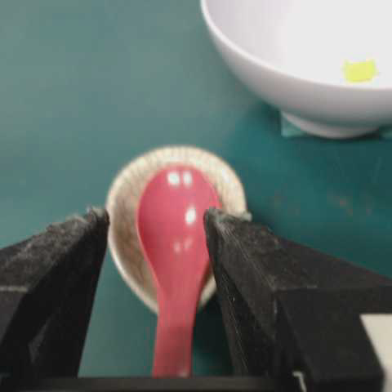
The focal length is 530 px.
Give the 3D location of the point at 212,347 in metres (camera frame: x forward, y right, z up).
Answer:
(0.221, 0.007, -0.063)

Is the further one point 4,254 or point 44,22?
point 44,22

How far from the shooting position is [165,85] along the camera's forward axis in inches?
13.29

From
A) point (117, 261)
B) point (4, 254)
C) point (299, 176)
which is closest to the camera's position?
point (4, 254)

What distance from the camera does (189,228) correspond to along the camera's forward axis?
241 mm

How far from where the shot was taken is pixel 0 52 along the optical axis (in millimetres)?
368

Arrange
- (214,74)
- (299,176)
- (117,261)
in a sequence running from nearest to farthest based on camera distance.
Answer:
(117,261), (299,176), (214,74)

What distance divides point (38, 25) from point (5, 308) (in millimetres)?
352

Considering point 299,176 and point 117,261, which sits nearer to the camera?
point 117,261

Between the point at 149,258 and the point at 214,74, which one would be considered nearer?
the point at 149,258

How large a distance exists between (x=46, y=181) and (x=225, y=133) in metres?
0.104

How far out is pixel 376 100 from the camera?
0.230m

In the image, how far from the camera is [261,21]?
1.048 ft

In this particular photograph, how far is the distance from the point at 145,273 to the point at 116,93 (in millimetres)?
144

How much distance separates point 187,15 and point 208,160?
0.586ft

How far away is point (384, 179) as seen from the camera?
28.0 centimetres

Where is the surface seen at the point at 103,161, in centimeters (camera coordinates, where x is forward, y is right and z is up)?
(29.4, -5.2, 1.9)

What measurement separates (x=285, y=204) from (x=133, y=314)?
0.311ft

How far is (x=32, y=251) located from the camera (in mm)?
109

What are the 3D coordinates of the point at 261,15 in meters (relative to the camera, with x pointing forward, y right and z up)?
(0.320, 0.039, 0.108)

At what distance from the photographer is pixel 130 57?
35.9 cm

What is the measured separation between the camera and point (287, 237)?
0.257 m

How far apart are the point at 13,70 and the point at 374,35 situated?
0.234 m
